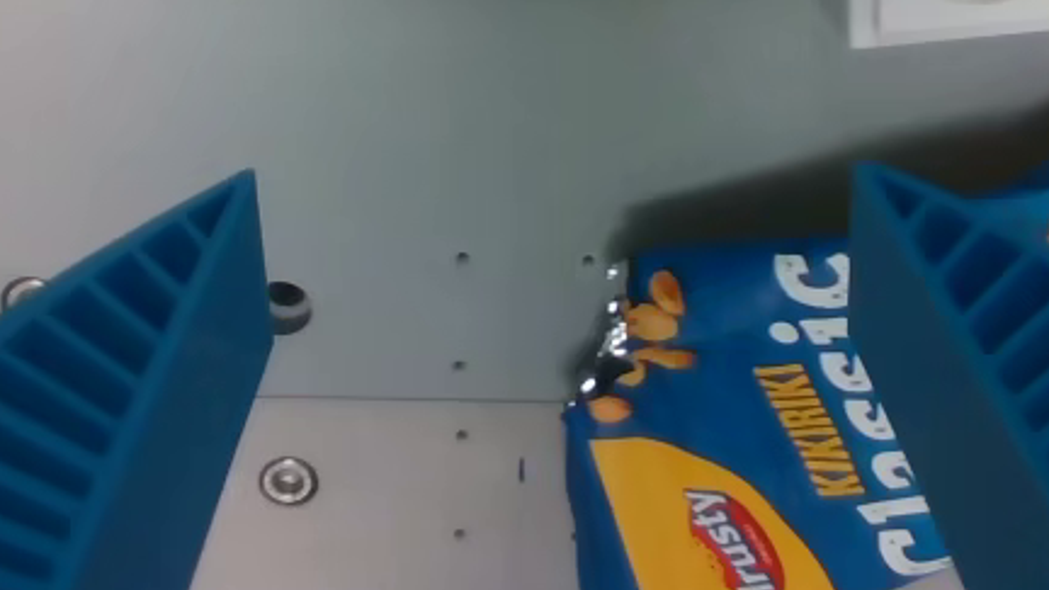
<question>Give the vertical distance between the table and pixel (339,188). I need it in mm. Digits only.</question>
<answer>0</answer>
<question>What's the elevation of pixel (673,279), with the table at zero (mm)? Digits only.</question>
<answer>35</answer>
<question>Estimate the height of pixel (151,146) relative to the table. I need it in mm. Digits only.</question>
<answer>0</answer>
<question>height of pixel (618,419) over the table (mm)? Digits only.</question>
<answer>33</answer>
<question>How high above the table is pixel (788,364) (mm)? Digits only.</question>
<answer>43</answer>
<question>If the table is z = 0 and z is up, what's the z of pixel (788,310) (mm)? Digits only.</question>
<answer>45</answer>
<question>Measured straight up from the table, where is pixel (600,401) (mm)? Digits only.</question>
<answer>32</answer>
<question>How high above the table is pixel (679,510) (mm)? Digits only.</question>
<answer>34</answer>
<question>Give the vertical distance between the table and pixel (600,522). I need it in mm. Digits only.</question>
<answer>35</answer>
